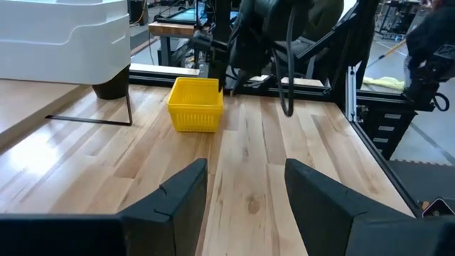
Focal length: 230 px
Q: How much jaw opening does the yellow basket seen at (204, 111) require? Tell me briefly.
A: The yellow basket seen at (204, 111): about 11.1 cm.
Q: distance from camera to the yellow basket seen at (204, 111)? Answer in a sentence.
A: The yellow basket seen at (204, 111) sits about 46.4 cm away.
